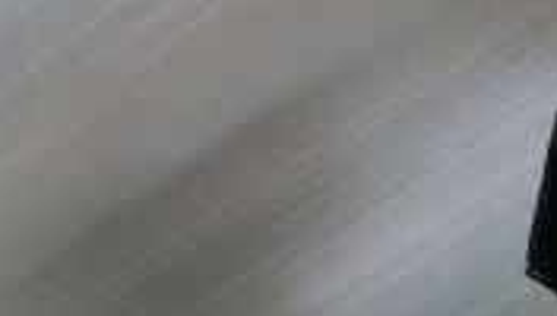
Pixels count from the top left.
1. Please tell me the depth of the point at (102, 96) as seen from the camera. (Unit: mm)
136 millimeters
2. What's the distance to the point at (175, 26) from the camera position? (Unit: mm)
138 millimeters
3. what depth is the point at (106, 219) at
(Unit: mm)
138 millimeters
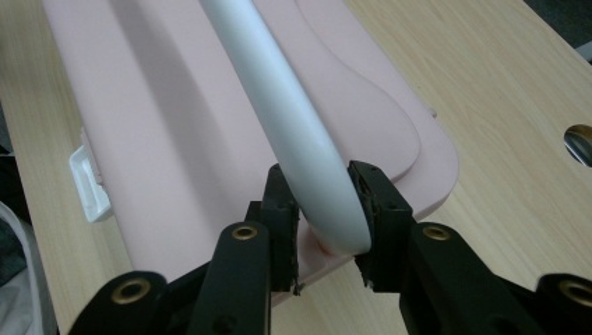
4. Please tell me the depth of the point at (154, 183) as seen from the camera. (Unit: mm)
137 millimeters
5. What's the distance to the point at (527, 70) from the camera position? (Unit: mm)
347 millimeters
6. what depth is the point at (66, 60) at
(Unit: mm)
157 millimeters
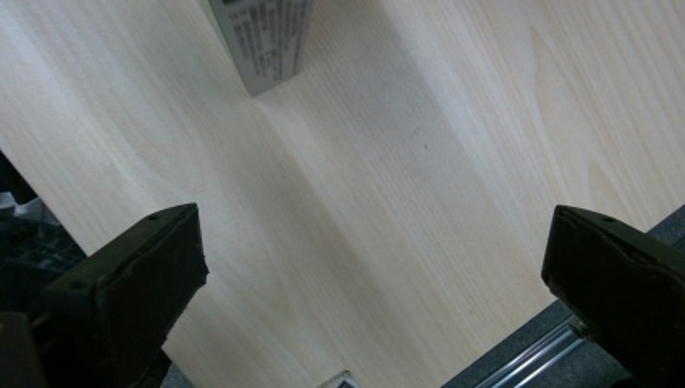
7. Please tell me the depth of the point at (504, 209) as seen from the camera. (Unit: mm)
200 millimeters
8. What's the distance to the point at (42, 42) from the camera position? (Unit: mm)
157 millimeters
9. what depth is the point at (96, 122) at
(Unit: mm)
164 millimeters
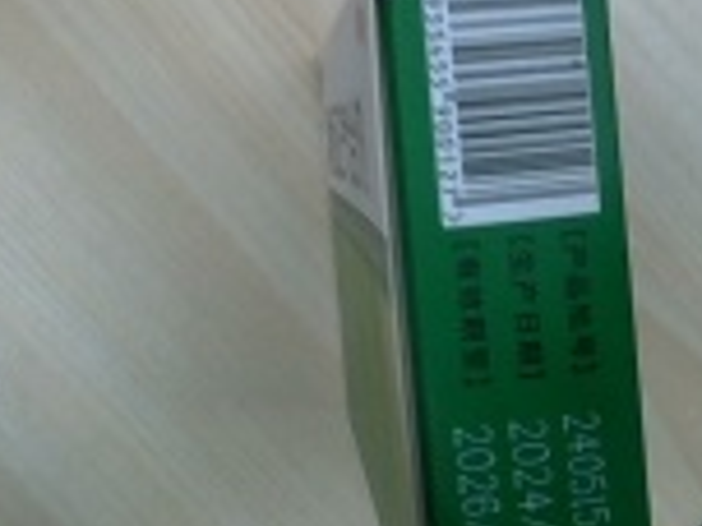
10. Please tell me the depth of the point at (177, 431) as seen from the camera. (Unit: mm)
264 millimeters
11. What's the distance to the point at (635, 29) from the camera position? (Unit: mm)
256 millimeters
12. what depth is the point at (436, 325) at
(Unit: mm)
116 millimeters
